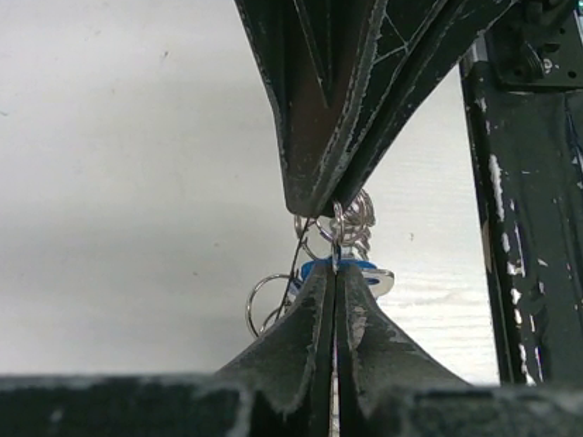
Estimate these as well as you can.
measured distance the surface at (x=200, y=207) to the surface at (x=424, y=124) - 16 centimeters
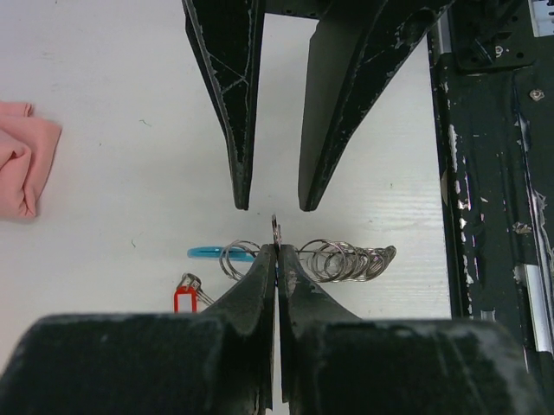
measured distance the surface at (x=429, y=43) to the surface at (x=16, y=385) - 40 centimeters
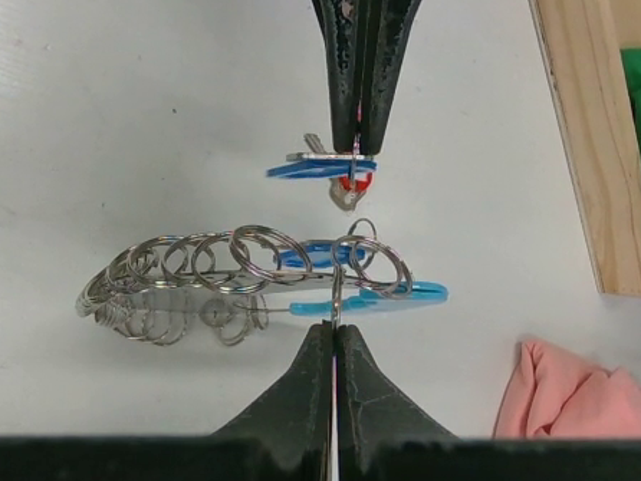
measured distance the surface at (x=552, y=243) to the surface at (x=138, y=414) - 34 centimeters
